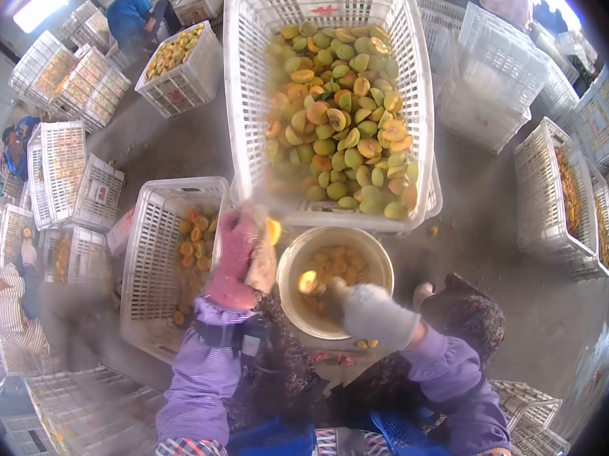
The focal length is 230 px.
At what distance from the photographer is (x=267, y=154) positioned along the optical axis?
0.516 meters

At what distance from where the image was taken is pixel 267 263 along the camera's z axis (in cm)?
27.1

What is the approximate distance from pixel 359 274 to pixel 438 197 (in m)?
0.322

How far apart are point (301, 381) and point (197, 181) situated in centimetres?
54.4

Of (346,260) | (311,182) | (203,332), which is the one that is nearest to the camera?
(203,332)

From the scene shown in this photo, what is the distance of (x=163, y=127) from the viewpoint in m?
0.930

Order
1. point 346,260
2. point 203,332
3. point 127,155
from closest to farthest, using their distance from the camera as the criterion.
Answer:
point 203,332
point 346,260
point 127,155

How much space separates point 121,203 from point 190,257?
26.07 inches

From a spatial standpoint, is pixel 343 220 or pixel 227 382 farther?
pixel 343 220

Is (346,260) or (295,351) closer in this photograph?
(295,351)

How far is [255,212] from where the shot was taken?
267 mm

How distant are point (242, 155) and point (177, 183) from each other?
301 mm

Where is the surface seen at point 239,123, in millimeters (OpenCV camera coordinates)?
(-119, -196, 395)

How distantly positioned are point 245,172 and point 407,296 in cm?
73.2

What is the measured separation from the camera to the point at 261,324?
0.268 metres

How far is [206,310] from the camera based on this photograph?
24.6 centimetres

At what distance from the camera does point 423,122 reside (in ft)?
1.135

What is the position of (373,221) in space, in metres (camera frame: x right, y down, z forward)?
(0.131, -0.012, 0.428)

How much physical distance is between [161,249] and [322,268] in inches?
21.74

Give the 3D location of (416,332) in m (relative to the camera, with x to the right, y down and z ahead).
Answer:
(0.147, 0.133, 0.256)

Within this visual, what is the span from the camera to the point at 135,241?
0.581 meters

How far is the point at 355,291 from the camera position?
303mm
